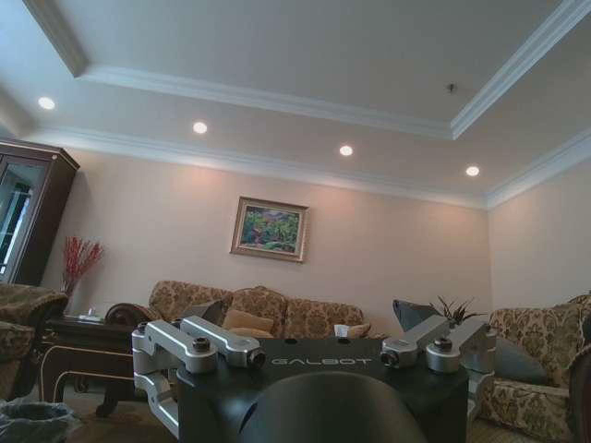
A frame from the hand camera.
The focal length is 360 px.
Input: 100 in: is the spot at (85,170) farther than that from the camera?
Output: yes
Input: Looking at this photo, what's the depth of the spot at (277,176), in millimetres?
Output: ~4170 mm
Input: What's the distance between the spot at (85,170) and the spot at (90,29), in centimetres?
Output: ~164.4 cm
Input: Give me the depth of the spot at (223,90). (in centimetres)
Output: ~322.2 cm
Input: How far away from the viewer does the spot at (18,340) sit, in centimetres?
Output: ~183.0 cm
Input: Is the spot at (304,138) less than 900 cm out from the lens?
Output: yes
